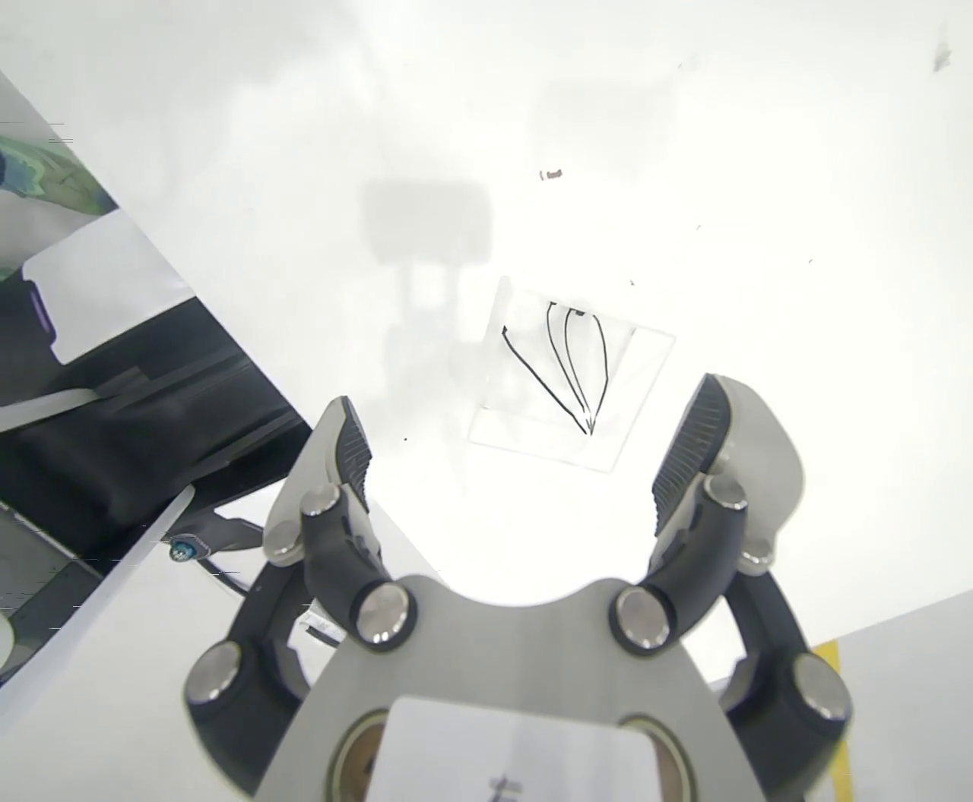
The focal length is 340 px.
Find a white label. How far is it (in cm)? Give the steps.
Pixel: (441, 750)
Edge pixels: (379, 749), (654, 749)
Size in the image = 654 - 379 = 275 px
Physical size ~ 3.4 cm
Distance from the camera = focal length * physical size / size in the image = 340 * 3.4 / 275 = 4.2 cm
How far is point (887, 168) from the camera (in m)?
0.193
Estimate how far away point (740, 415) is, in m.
0.085
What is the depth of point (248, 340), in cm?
20.9
